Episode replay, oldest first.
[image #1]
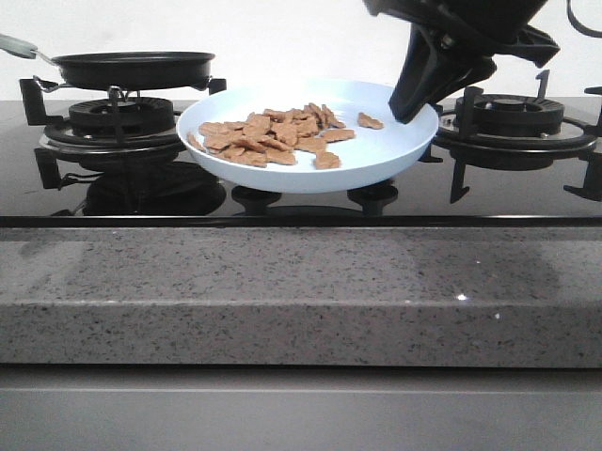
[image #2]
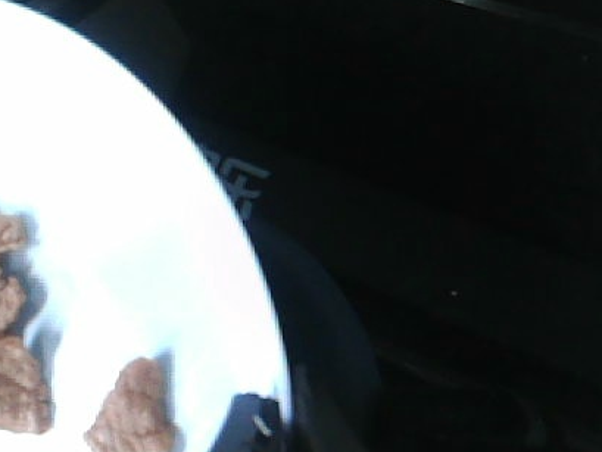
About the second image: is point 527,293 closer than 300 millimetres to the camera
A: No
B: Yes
B
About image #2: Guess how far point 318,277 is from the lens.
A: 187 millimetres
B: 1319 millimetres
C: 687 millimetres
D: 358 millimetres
A
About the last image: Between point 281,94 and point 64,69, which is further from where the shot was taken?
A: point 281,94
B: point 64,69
A
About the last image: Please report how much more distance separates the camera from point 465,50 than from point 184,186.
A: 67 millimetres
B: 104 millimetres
A
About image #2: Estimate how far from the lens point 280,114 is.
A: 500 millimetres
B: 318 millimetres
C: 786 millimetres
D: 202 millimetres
D
